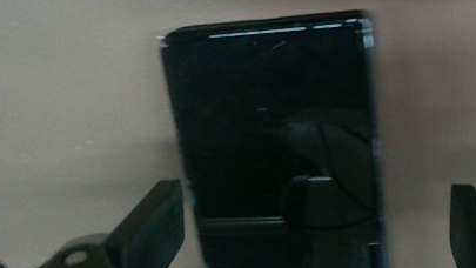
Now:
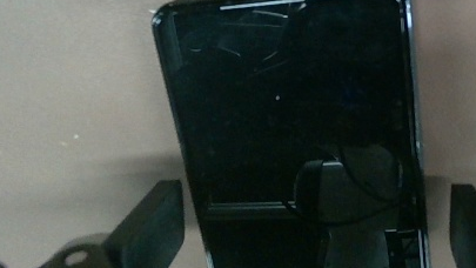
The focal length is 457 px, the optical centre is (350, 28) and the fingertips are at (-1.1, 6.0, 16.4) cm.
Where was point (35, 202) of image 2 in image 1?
[44, 193]
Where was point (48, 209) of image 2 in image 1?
[55, 199]
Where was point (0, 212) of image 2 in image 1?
[12, 202]
